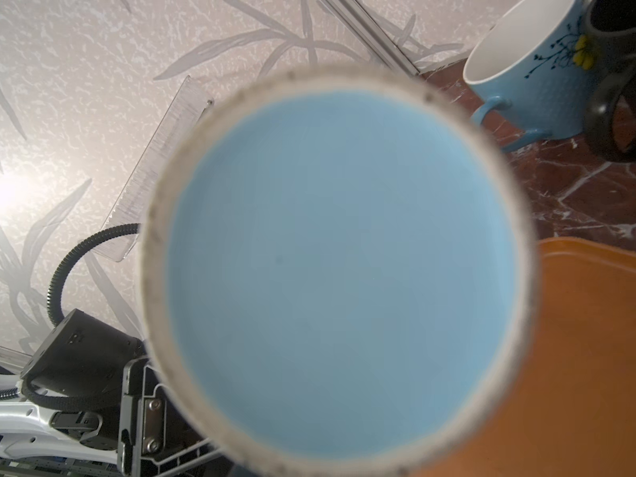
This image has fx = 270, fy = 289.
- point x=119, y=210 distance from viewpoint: 479 mm
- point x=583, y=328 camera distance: 199 mm
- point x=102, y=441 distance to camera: 235 mm
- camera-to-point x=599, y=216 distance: 226 mm
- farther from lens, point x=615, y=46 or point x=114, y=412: point x=114, y=412
